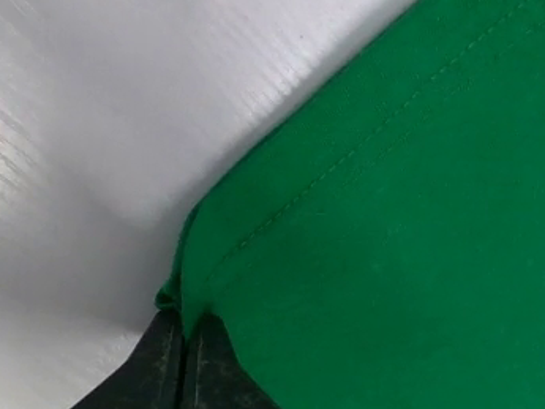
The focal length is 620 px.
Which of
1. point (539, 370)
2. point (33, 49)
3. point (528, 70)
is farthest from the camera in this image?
point (539, 370)

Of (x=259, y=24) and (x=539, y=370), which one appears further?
(x=539, y=370)

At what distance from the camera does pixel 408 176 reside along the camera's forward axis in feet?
0.471

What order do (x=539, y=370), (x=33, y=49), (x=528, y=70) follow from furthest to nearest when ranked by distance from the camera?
1. (x=539, y=370)
2. (x=528, y=70)
3. (x=33, y=49)

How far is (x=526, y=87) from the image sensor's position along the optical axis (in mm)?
142

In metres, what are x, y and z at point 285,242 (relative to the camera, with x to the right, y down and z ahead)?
(0.003, 0.009, 0.143)

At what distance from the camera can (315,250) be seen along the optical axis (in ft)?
0.477

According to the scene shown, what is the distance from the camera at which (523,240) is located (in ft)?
0.514

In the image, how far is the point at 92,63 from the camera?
12.3 centimetres

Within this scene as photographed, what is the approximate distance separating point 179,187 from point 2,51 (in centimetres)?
4.5

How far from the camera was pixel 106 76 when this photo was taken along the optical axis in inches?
4.88

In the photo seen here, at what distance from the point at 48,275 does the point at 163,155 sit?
0.038 metres

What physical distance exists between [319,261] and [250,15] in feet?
0.187

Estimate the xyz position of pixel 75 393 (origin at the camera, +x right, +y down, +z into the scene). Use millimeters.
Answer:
(-49, 47, 147)

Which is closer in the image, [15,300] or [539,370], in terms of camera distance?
[15,300]

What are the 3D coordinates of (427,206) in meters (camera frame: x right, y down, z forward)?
(0.035, 0.001, 0.147)

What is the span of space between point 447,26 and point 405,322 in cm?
7.1

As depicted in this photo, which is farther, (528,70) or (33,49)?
(528,70)

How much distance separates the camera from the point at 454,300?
15.9cm

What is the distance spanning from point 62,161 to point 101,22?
0.029 meters

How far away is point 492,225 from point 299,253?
4.7cm

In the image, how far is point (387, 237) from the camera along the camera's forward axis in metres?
0.148

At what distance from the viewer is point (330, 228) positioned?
0.144 m
